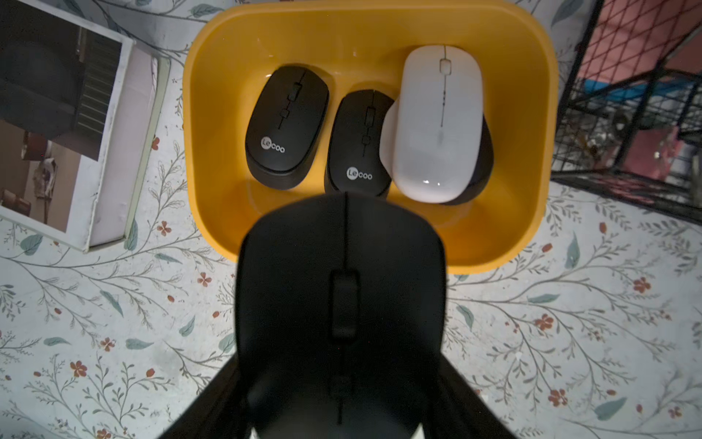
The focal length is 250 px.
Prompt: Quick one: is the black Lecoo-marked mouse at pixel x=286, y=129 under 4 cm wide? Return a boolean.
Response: false

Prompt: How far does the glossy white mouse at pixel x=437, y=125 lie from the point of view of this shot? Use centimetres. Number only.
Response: 16.8

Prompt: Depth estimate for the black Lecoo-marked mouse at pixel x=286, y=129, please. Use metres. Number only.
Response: 0.199

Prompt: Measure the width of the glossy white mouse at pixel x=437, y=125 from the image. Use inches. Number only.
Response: 2.3

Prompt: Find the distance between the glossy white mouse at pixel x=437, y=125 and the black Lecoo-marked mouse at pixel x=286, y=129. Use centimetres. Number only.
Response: 11.5

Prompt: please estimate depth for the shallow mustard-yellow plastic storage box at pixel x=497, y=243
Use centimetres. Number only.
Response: 18.7

